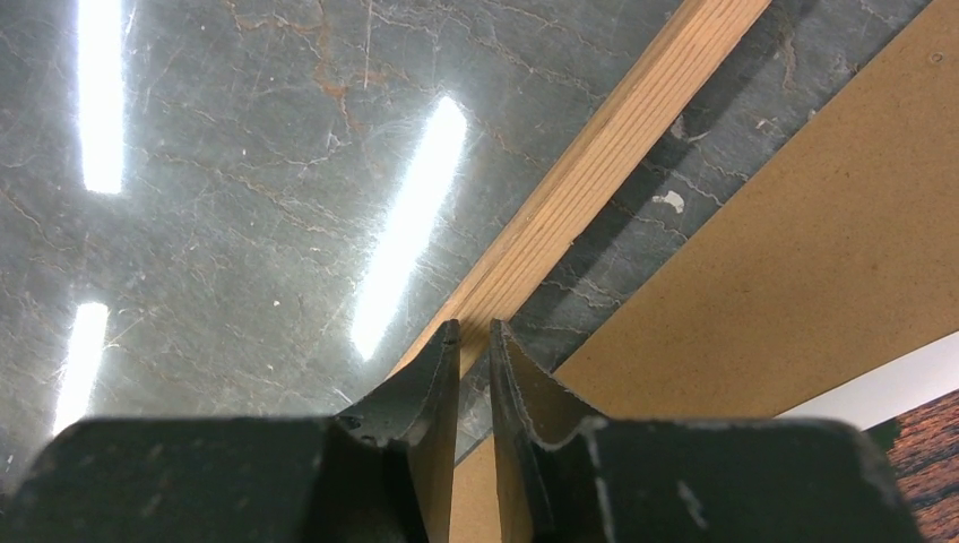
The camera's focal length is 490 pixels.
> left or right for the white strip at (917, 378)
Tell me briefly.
Hmm, right.
